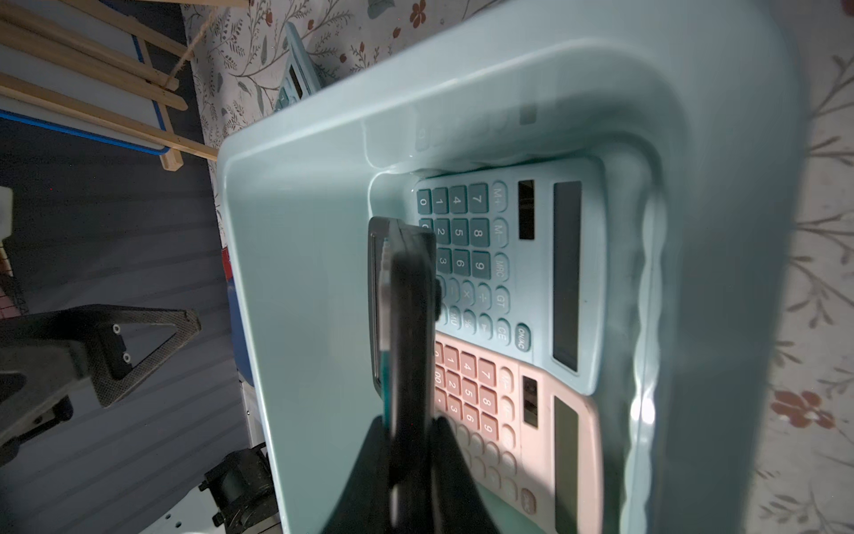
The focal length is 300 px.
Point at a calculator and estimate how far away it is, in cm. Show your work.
Position in the image: (514, 221)
Edge pixels: (503, 167), (514, 358)
Apparent size = √((514 - 503)² + (358 - 167)²) = 191 px
Actual size ≈ 11.9 cm
Depth = focal length · actual size / apparent size = 300 · 11.9 / 191 = 18.7 cm
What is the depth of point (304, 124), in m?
0.106
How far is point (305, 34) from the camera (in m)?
0.317
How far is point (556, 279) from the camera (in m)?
0.175
